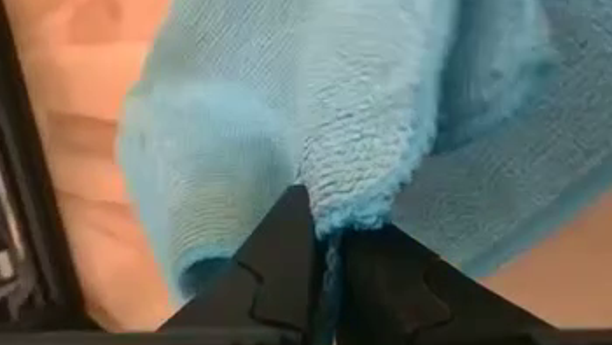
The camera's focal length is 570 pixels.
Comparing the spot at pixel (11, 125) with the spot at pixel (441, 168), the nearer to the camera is the spot at pixel (441, 168).
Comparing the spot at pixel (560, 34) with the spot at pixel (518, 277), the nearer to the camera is the spot at pixel (560, 34).
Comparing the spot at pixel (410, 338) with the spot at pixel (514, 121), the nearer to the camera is the spot at pixel (410, 338).
